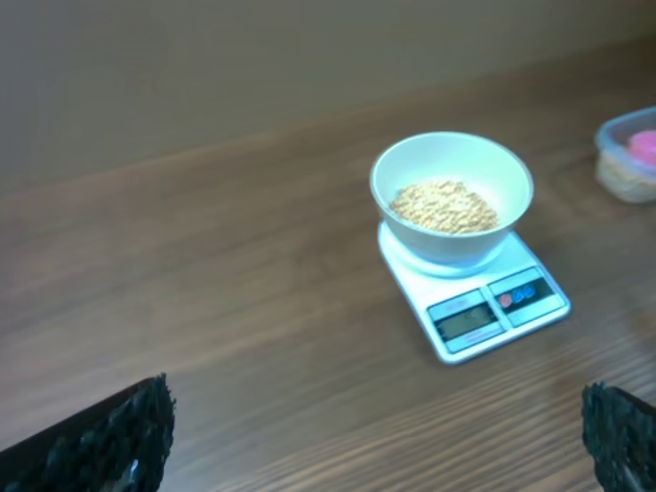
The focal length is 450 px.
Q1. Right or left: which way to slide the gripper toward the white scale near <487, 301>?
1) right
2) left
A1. 1)

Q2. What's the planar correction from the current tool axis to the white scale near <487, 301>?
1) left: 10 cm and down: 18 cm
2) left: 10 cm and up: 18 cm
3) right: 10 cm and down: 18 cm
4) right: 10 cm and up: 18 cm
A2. 3)

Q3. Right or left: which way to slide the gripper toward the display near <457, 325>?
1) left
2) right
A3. 2)

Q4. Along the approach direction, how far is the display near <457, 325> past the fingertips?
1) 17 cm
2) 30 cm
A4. 2)

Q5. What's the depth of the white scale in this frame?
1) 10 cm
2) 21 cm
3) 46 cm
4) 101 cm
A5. 3)

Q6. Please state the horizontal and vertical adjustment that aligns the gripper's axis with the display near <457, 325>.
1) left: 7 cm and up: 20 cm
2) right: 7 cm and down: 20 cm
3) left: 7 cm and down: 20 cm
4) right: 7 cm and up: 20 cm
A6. 2)

